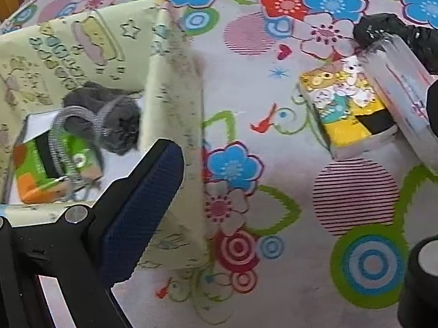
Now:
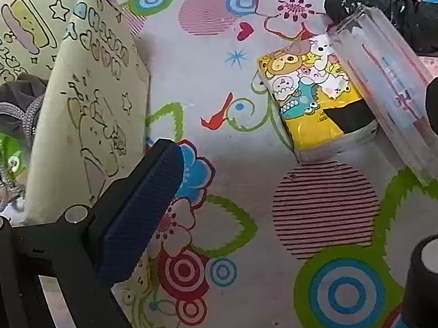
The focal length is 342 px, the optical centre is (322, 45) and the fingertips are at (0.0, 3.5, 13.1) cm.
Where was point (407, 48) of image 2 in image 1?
[421, 67]
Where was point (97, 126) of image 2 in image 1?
[179, 125]
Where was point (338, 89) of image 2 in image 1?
[366, 100]
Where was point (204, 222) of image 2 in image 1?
[256, 207]
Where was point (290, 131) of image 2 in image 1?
[328, 133]
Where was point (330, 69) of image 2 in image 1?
[359, 84]
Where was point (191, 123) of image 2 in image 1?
[242, 128]
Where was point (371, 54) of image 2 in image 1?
[393, 72]
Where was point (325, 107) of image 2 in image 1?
[356, 114]
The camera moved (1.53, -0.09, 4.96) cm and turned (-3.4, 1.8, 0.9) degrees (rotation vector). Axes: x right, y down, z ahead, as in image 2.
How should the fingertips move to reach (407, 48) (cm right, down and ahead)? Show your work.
Same point in image 1: (421, 67)
Lens distortion: small
With the camera's turn undone = (421, 67) rotated by (3.4, -1.8, -0.9) degrees = (409, 45)
Parallax in y = 45 - 48 = -3 px, too small to triangulate
Depth by eye ≈ 18.7 cm
Right of the camera ≈ 4.8 cm
Down from the camera ≈ 0.2 cm
Offset = (right, down, depth) - fingertips = (4.8, 0.2, 18.7) - (0.0, 3.5, 13.1) = (4.8, -3.3, 5.6) cm
Would the fingertips close on that exact spot? no
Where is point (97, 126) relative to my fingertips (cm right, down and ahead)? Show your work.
Same point in image 1: (179, 125)
Lens distortion: too large to triangulate
Depth by eye ≈ 12.7 cm
Right of the camera ≈ -10.1 cm
Down from the camera ≈ 3.7 cm
Offset = (right, down, depth) - fingertips = (-10.1, 3.7, 12.7) - (0.0, 3.5, 13.1) = (-10.1, 0.2, -0.4) cm
Would the fingertips close on that exact spot? no
